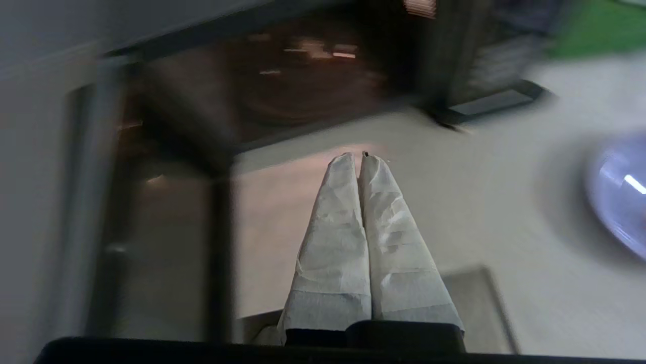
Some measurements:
In this picture, how far from the camera is the plate @ [617, 195], in centimeters? Roughly is fine.
=> 45
depth of the open microwave @ [302, 86]
Use centimeters. Roughly is fine.
=> 56
Say the depth of the spot at [623, 329]. Use centimeters. Roughly is fine.
=> 40
Who is nearer to the camera, the spot at [54, 156] or the spot at [558, 281]?
=> spot at [558, 281]
Range to the spot at [296, 127], in centimeters? Roughly is fine.
=> 55
